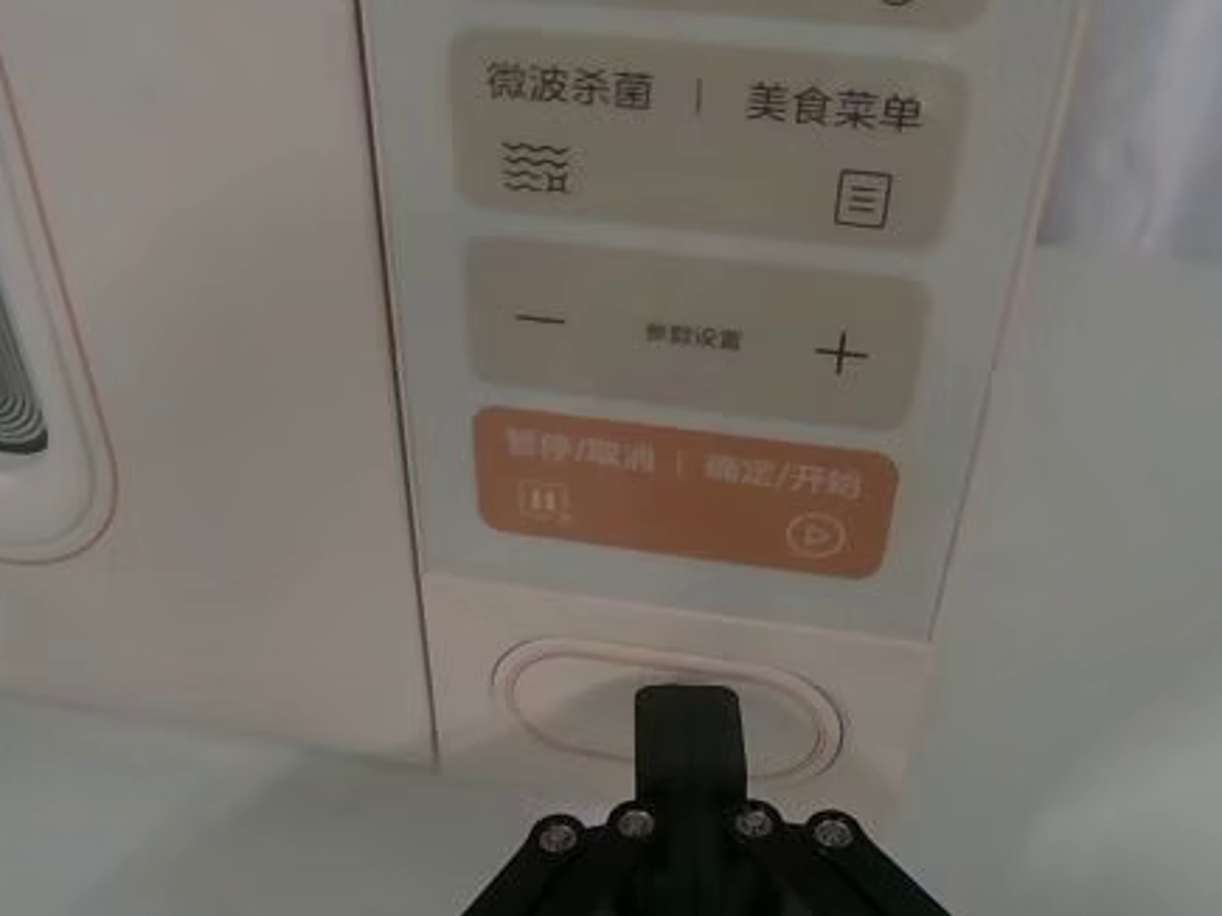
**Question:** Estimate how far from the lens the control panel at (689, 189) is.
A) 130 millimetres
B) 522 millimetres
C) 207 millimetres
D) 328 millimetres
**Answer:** A

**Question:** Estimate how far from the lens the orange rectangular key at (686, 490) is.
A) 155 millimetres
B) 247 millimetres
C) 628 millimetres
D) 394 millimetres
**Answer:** A

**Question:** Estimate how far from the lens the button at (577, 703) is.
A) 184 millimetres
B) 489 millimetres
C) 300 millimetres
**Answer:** A

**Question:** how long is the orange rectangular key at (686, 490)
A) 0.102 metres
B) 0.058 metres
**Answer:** B

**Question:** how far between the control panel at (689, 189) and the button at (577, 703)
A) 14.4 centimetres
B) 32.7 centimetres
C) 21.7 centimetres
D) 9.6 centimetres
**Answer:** D

